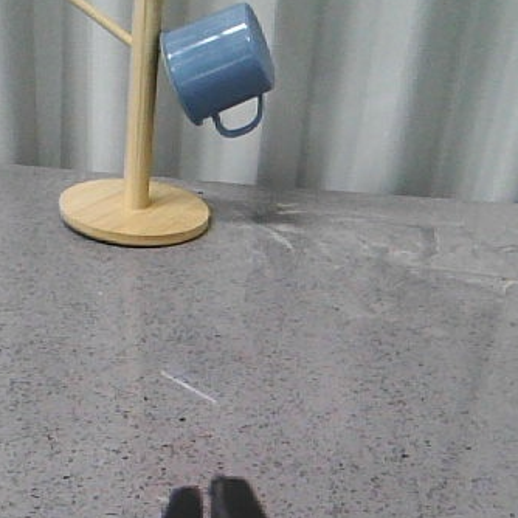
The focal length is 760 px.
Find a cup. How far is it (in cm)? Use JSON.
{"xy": [216, 58], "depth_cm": 53.6}
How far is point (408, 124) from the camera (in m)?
0.738
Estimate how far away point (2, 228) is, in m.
0.598
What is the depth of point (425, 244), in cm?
63.6
